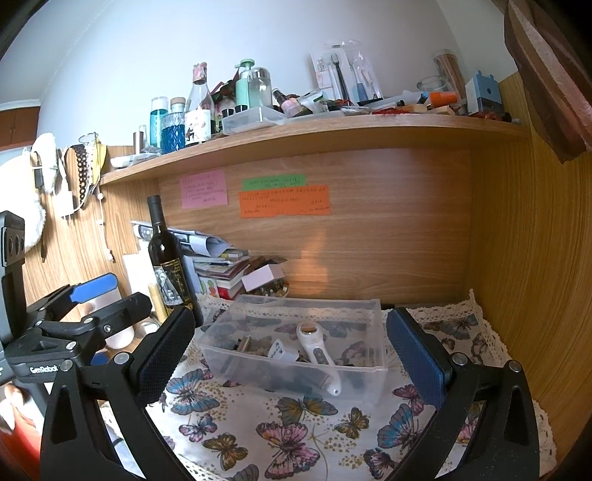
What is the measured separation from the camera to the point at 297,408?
0.236 m

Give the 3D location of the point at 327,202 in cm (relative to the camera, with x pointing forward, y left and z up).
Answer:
(46.0, -6.5, 7.7)

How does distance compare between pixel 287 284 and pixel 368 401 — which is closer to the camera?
pixel 368 401

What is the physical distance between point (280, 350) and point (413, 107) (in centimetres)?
35.5

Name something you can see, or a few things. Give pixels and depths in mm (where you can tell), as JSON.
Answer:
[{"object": "dark wine bottle", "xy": [167, 260], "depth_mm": 380}, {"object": "cluttered shelf", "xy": [314, 126], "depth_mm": 228}, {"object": "white plug adapter", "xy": [281, 350], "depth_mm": 302}, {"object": "clear plastic box", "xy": [377, 334]}, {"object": "butterfly cloth", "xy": [295, 427], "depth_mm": 209}]

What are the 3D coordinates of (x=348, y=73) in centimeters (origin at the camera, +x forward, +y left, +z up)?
(33.9, -10.0, 31.3)

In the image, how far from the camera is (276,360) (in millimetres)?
246

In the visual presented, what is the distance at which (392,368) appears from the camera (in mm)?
283

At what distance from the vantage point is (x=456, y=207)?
1.260 ft

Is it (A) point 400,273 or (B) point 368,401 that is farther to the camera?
(A) point 400,273

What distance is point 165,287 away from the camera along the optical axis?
386 millimetres

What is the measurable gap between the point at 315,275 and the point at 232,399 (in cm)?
31.9

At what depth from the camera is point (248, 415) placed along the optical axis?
0.749ft

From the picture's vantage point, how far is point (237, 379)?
282mm

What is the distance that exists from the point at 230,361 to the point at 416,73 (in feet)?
2.043

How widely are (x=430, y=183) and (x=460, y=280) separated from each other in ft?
0.745

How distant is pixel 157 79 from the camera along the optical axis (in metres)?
0.465

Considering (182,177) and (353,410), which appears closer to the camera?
(353,410)
